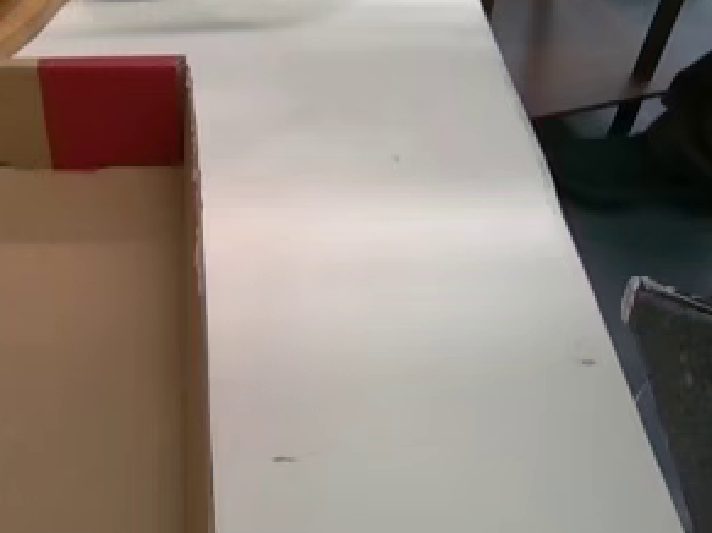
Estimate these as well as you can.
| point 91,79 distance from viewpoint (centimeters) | 29.7 |
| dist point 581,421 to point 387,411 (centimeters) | 5.6 |
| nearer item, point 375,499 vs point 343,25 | point 375,499 |
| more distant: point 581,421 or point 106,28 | point 106,28 |
